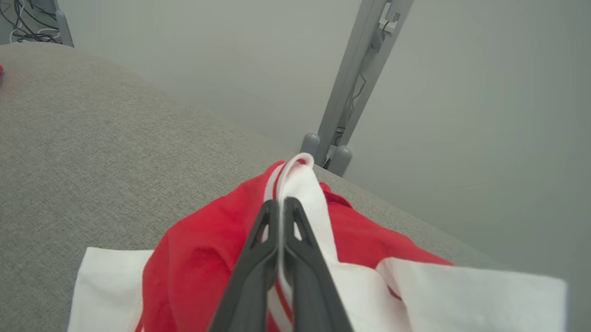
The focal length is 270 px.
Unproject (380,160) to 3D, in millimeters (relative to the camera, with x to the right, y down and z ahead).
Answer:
(172, -11, 570)

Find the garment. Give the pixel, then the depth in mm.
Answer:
(190, 271), 123 mm

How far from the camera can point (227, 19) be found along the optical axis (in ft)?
1.807

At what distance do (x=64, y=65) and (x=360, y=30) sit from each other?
1.512 ft

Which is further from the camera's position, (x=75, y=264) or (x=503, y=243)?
(x=503, y=243)

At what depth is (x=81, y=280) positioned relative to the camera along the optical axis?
15.7cm

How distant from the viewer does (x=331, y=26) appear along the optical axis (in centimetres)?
47.1

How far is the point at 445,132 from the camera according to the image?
482mm

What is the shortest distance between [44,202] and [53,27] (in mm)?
1422

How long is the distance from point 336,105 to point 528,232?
16.18 inches

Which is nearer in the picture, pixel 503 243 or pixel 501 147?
pixel 501 147

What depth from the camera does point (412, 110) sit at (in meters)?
0.488

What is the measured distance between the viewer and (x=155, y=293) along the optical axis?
138 mm

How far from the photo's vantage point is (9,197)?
192 millimetres

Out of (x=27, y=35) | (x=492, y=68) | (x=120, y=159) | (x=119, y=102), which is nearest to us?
(x=120, y=159)

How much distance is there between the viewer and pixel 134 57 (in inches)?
29.40

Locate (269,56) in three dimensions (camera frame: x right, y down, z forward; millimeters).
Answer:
(-54, -226, 551)

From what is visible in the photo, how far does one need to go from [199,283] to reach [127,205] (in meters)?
0.138
